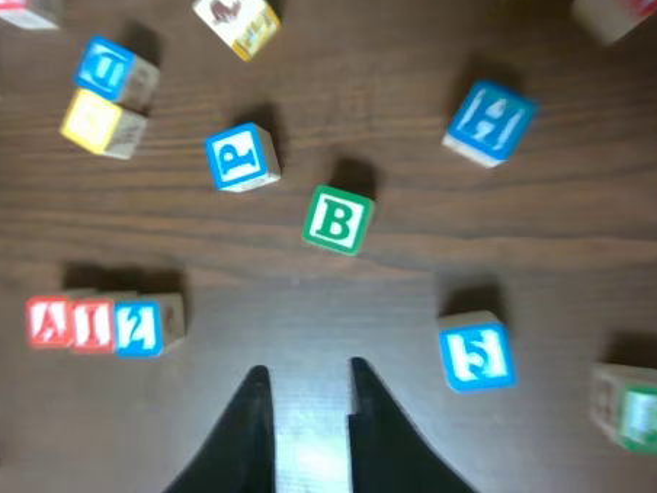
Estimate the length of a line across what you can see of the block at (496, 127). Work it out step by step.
True span ≈ 3.0 cm
Edge pixels: (461, 108), (518, 140)
Span in pixels = √((518 − 461)² + (140 − 108)²) = 65 px
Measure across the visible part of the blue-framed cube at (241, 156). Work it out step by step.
True span ≈ 3.3 cm
Edge pixels: (232, 128), (252, 188)
Span in pixels = √((252 − 232)² + (188 − 128)²) = 63 px
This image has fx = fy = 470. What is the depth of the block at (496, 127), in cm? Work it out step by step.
Depth = focal length × true span / span in pixels = 470 × 3.0 / 65 = 21.7 cm
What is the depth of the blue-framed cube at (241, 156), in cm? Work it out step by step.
Depth = focal length × true span / span in pixels = 470 × 3.3 / 63 = 24.6 cm
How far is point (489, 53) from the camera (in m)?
0.246
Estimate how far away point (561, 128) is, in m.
0.239
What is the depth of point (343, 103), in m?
0.264
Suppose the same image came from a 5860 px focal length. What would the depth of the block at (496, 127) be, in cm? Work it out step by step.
Depth = focal length × true span / span in pixels = 5860 × 3.0 / 65 = 270.5 cm
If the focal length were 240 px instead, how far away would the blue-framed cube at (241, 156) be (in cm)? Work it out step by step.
Depth = focal length × true span / span in pixels = 240 × 3.3 / 63 = 12.6 cm
